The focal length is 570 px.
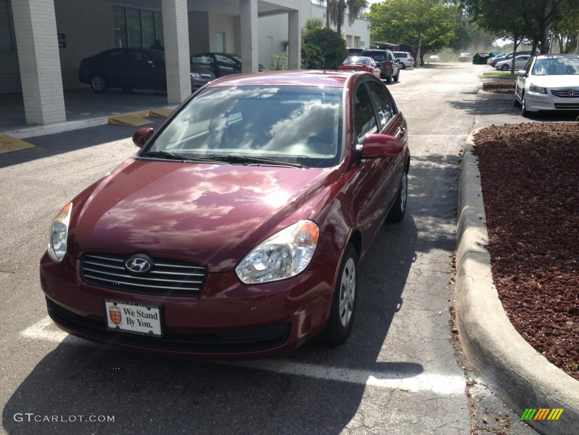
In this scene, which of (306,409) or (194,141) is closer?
(306,409)

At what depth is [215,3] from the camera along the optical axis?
24.9m

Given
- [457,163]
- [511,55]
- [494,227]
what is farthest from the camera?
[511,55]

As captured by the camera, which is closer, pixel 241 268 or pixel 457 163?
pixel 241 268

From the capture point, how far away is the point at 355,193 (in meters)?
4.05

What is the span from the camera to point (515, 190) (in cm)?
655

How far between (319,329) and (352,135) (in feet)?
5.36

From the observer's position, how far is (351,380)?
3.38m

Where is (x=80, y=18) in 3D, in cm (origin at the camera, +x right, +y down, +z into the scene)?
(-790, -750, 2148)

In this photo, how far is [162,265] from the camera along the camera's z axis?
120 inches

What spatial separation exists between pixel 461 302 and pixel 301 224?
151cm

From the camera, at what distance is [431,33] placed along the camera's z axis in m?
64.4

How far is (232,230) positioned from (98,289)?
0.80 m

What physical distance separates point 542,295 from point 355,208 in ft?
4.70

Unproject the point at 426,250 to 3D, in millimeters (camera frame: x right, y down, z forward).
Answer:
(1335, 322, 5547)

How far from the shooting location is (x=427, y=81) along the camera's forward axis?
30891mm

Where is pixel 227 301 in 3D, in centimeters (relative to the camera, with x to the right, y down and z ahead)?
(-33, 44, 298)

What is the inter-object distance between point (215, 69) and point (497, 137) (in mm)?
14022

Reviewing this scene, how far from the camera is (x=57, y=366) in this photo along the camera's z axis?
3492 mm

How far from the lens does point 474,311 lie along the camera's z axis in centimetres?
370

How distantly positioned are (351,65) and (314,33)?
11437 mm

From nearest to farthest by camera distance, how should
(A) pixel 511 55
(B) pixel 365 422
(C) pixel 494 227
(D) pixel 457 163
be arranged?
(B) pixel 365 422 < (C) pixel 494 227 < (D) pixel 457 163 < (A) pixel 511 55
